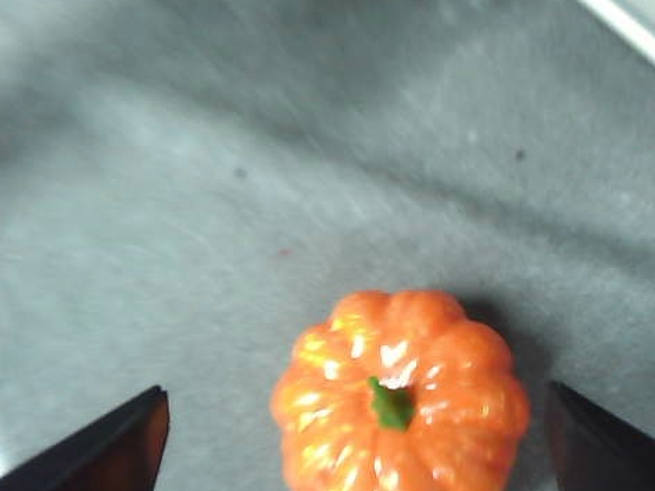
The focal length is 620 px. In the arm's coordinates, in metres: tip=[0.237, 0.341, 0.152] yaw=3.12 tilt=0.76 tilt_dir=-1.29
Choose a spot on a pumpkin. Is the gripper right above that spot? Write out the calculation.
Pumpkin: pixel (401, 416)
Going straight down, the gripper lands at: (407, 426)
Offset right in the image ≈ -0.001 m
Offset up in the image ≈ 0.002 m
Image right, in the arm's axes = (cos(yaw), sin(yaw)) = (cos(3.12), sin(3.12)) = (-1.000, 0.022)
Image up, in the arm's axes = (-sin(yaw), cos(yaw)) = (-0.022, -1.000)
Move = offset right * image right + offset up * image up = -0.001 * (-1.000, 0.022) + 0.002 * (-0.022, -1.000) = (0.001, -0.002) m
Target = tip + move = (0.237, 0.341) + (0.001, -0.002) = (0.238, 0.339) m
Length of the move = sqrt(0.001^2 + (-0.002)^2) = 0.002 m
Lined up (within 0.02 m)? 0.002 < 0.02, so yes
